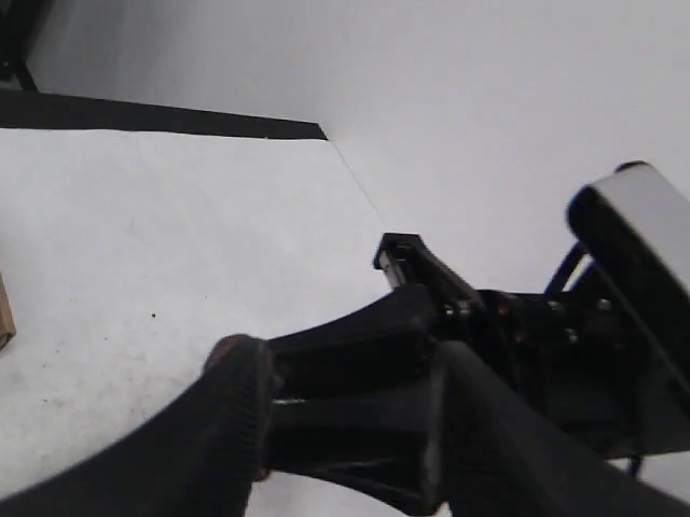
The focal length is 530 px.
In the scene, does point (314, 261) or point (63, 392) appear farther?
point (314, 261)

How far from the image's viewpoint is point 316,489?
49.5cm

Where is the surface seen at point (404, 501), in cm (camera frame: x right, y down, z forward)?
(1.9, 8.4, 17.0)

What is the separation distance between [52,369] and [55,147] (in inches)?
9.13

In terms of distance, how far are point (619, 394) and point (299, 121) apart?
81.9 cm

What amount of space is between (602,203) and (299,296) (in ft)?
1.611

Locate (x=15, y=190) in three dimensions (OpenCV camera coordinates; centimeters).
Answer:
(-28.9, -4.0, 47.0)

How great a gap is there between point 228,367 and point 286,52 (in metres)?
0.902

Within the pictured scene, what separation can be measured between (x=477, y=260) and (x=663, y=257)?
0.652 m

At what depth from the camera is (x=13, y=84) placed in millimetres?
1494

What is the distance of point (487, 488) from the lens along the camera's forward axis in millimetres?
84

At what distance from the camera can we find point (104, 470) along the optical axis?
67 millimetres

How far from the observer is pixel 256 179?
70.8cm

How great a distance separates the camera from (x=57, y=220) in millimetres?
479

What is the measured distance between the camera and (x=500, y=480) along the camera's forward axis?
0.256ft

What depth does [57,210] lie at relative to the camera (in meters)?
0.485

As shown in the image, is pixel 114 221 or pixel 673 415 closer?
pixel 673 415

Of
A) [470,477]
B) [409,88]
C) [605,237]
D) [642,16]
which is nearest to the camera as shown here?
[470,477]

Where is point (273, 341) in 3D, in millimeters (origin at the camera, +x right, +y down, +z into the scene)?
(-23, 34, 171)

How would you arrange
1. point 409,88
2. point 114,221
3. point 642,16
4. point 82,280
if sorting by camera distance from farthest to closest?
point 409,88
point 642,16
point 114,221
point 82,280

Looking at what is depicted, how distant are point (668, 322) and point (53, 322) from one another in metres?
0.425

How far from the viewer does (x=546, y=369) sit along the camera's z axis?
0.171m

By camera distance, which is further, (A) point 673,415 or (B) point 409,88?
(B) point 409,88
